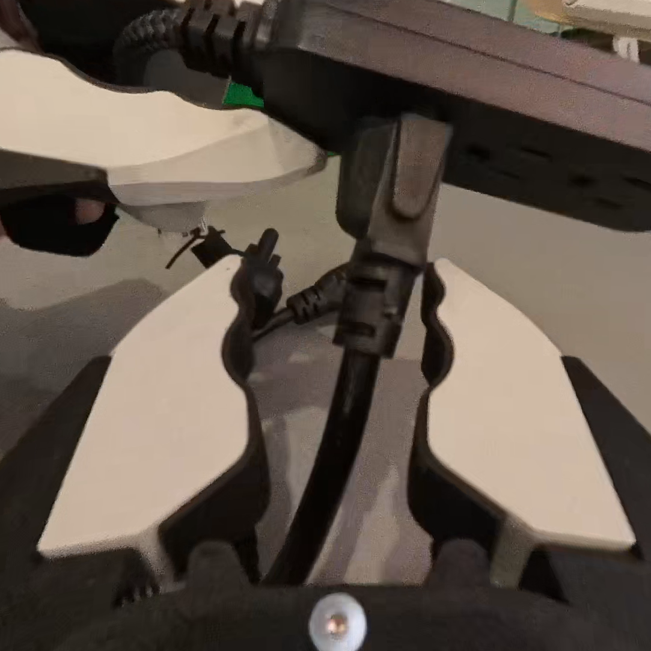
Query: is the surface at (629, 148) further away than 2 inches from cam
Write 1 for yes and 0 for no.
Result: 1
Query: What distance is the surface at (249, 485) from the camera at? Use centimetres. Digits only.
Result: 7.5
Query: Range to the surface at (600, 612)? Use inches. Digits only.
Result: 2.2
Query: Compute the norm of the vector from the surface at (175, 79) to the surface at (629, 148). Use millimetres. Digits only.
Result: 124
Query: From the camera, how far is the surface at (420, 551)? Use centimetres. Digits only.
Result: 19.2
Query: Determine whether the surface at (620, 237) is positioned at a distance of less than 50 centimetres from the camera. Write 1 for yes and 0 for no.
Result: 1
